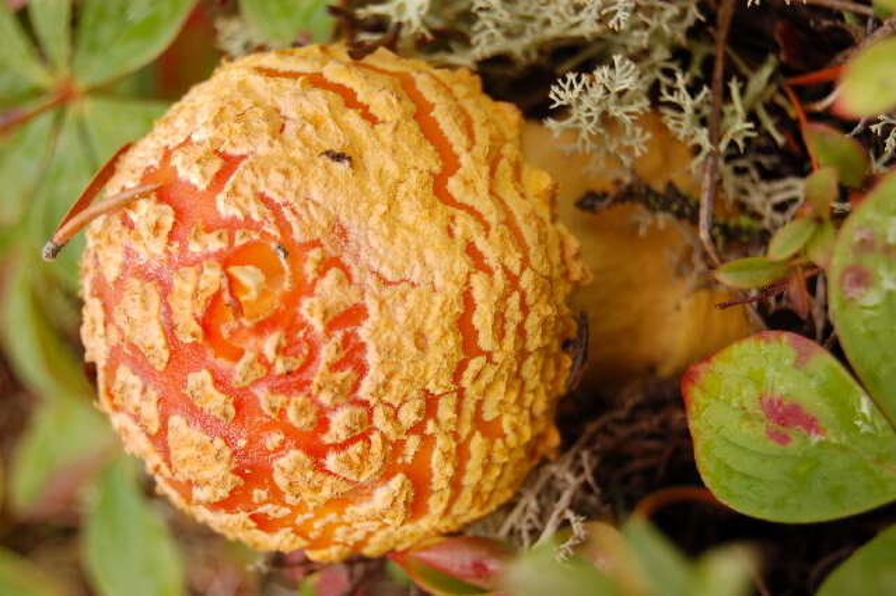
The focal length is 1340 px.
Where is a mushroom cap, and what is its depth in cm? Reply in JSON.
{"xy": [333, 302], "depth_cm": 15.1}
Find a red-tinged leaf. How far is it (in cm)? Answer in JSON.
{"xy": [459, 560], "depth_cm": 17.0}
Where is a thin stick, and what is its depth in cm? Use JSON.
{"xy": [91, 216], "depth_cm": 15.8}
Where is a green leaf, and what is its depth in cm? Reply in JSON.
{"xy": [62, 197], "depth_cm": 20.7}
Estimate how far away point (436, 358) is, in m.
0.155
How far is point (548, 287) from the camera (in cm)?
16.3
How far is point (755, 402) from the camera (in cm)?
15.0
